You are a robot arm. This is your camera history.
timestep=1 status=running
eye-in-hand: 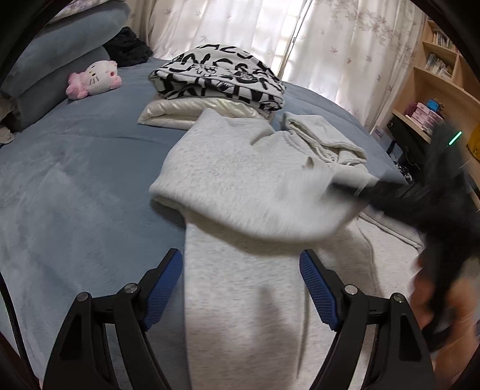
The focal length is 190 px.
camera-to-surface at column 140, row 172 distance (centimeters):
25.0
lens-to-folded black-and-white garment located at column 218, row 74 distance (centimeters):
31.6
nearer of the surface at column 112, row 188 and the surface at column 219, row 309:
surface at column 219, row 309
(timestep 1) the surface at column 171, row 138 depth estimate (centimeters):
32.6
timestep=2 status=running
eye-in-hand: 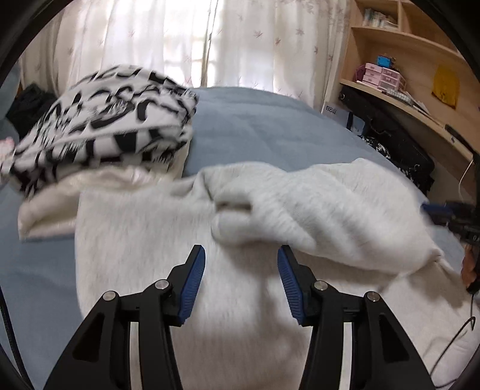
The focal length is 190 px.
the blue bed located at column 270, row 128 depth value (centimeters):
49.2
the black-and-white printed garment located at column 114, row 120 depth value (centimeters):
17.1
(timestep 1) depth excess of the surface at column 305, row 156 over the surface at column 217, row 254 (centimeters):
20.7
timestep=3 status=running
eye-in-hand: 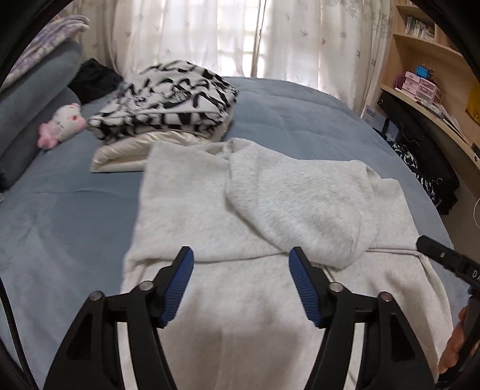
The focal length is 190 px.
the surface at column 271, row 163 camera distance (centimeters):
30.2
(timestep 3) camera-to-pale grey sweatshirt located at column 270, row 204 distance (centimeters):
25.3
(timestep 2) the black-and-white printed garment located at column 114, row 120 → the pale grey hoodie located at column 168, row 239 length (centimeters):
16.3
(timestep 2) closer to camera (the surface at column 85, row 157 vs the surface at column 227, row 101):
surface at column 85, row 157
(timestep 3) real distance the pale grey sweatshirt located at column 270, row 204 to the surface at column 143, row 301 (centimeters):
21.3
